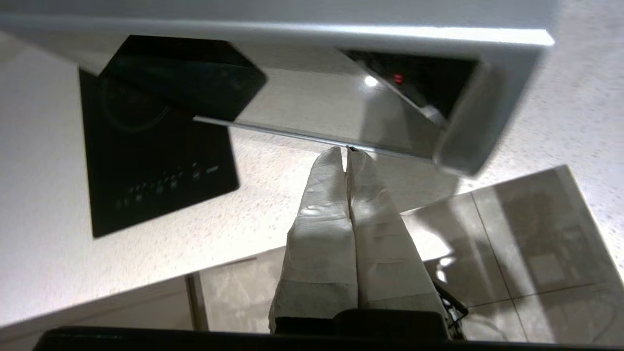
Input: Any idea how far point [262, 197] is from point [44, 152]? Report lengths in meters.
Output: approx. 0.533 metres
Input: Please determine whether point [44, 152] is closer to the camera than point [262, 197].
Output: no
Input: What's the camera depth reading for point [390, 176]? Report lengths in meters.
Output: approx. 0.386 metres
